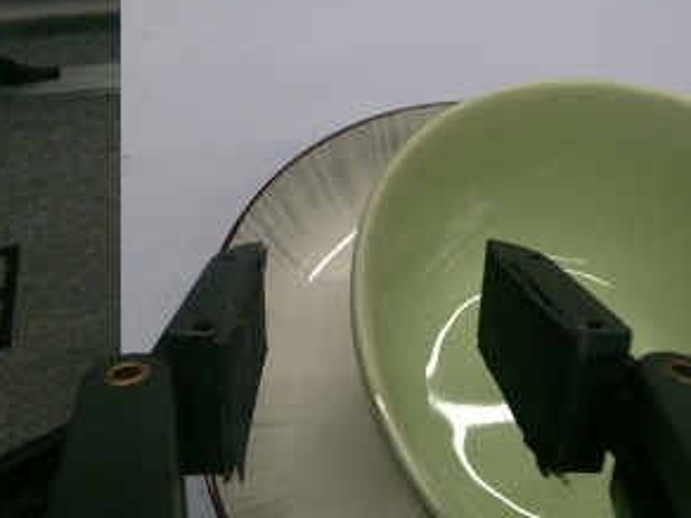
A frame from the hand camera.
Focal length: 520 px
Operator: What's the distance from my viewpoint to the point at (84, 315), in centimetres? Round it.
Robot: It's roughly 81cm from the lens.
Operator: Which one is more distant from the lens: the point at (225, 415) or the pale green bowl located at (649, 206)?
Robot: That would be the pale green bowl located at (649, 206).
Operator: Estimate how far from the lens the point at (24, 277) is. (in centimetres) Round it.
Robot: About 84cm.
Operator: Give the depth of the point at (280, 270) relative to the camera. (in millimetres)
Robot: About 160mm.
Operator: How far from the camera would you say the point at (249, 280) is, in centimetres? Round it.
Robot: About 9cm from the camera.
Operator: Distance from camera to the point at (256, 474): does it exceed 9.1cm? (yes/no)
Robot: Yes.
